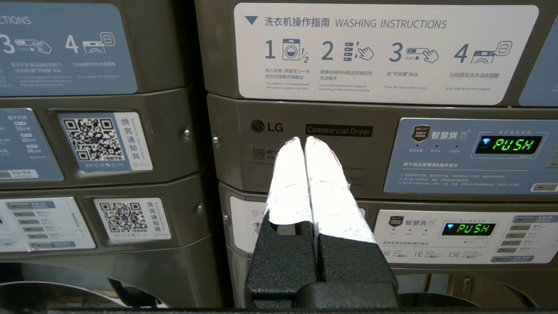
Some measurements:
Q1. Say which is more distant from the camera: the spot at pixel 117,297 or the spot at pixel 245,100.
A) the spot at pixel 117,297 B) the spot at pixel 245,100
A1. A) the spot at pixel 117,297

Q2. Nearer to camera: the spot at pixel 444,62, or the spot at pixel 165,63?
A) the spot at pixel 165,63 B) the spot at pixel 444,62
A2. B) the spot at pixel 444,62

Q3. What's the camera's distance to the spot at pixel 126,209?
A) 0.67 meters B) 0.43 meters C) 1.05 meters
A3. B) 0.43 meters

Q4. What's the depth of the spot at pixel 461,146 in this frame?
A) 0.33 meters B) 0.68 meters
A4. A) 0.33 meters

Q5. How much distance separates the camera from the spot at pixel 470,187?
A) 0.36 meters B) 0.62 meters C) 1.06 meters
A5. A) 0.36 meters

